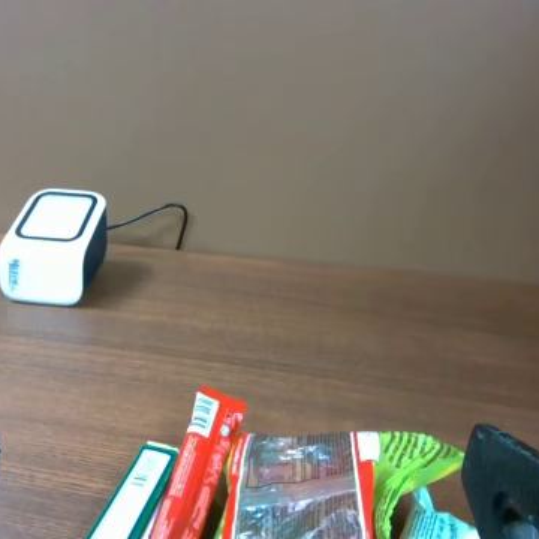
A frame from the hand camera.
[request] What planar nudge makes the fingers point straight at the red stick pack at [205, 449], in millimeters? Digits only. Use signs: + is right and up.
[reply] [-14, -129]
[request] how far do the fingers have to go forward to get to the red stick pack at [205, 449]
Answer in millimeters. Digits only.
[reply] 128
